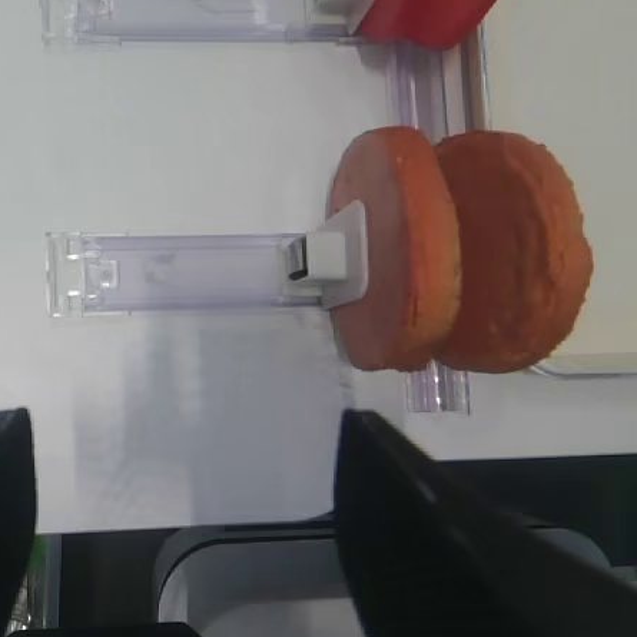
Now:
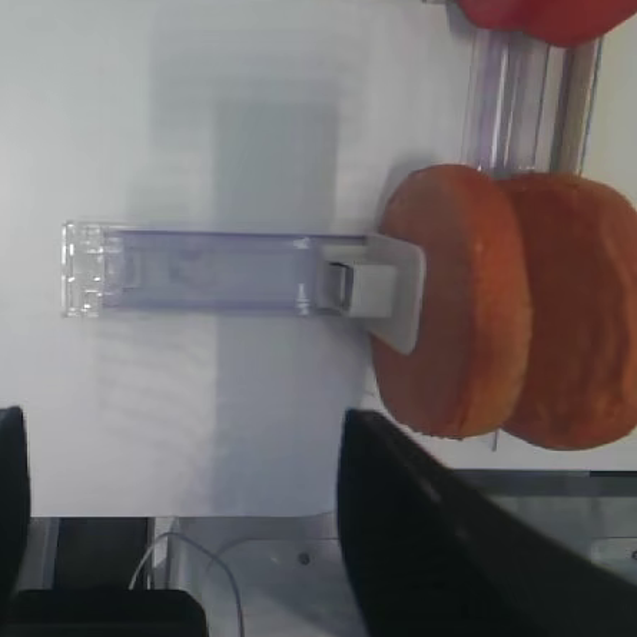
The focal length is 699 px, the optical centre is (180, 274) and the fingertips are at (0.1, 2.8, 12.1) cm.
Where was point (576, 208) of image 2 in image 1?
[482, 146]
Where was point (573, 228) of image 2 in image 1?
[483, 160]
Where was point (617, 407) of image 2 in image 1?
[552, 293]
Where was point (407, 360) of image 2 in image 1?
[361, 304]
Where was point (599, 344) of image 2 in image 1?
[523, 242]
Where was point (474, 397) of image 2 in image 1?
[419, 306]
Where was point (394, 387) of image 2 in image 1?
[352, 336]
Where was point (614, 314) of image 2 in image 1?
[528, 211]
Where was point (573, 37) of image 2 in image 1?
[455, 34]
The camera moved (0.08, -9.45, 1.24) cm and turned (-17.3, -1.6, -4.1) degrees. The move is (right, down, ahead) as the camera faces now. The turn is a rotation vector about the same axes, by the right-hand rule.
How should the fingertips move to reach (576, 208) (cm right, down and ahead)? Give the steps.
Same point in image 1: (482, 146)
Lens distortion: small
With the camera's turn undone = (482, 146) rotated by (17.3, 1.6, 4.1) degrees = (557, -69)
Shift in y = -69 - 208 = -277 px
Pixels from centre = -69 - 274 = -343 px
Depth = (focal length × move down - pixels from centre × move ahead) / shift = (699 × (-9.45) - (-343) × 1.24) / (-277) = (-6605.55 - (-425.32)) / (-277) = -6180.23 / (-277) = 22.3 cm
Right of the camera = (x - centre x) × depth / focal length = (576 - 180) × 22.3 / 699 = 12.6 cm
Down from the camera = (y - centre y) × depth / focal length = (208 - 274) × 22.3 / 699 = -2.1 cm
Offset = (right, down, depth) - fingertips = (12.6, -2.1, 22.3) - (0.1, 2.8, 12.1) = (12.5, -4.9, 10.2) cm
Between the fingers? no
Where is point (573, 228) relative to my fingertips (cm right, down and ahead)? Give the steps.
Same point in image 1: (483, 160)
Lens distortion: small
With the camera's turn undone = (483, 160) rotated by (17.3, 1.6, 4.1) degrees = (554, -52)
Shift in y = -52 - 228 = -280 px
Pixels from centre = -52 - 274 = -326 px
Depth = (focal length × move down - pixels from centre × move ahead) / shift = (699 × (-9.45) - (-326) × 1.24) / (-280) = (-6605.55 - (-404.24)) / (-280) = -6201.31 / (-280) = 22.1 cm
Right of the camera ≈ 12.2 cm
Down from the camera ≈ -1.5 cm
Offset = (right, down, depth) - fingertips = (12.2, -1.5, 22.1) - (0.1, 2.8, 12.1) = (12.1, -4.3, 10.0) cm
Between the fingers? no
